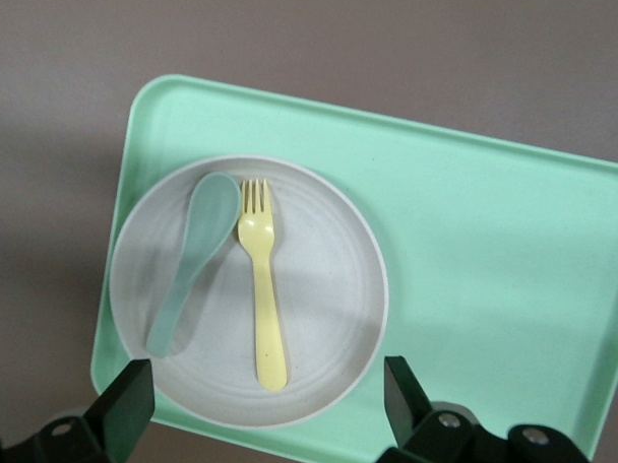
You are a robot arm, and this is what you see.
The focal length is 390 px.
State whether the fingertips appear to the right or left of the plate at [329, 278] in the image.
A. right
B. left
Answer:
B
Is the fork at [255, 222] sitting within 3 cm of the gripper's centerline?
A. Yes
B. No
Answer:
B
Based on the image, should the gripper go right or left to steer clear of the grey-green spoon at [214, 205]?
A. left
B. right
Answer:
B
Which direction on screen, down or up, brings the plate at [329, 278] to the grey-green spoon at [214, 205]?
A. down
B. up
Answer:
B
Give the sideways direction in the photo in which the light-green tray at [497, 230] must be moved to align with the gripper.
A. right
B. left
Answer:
B
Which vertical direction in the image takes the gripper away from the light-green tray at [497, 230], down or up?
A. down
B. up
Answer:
A
